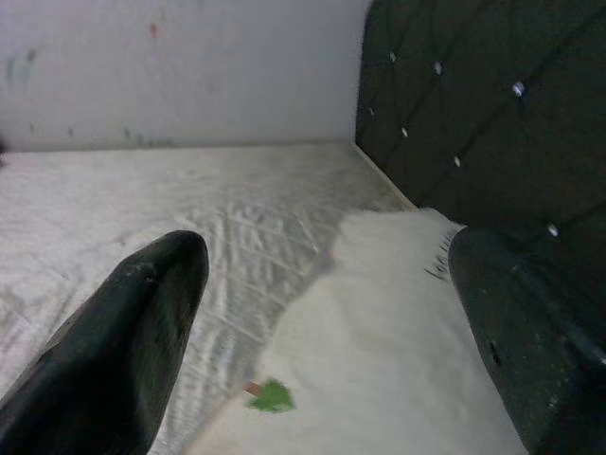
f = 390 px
Please check if the small green scrap's width goes beyond 83 mm.
Answer: Nope.
How far back from the lens is the small green scrap?
Answer: 374 mm.
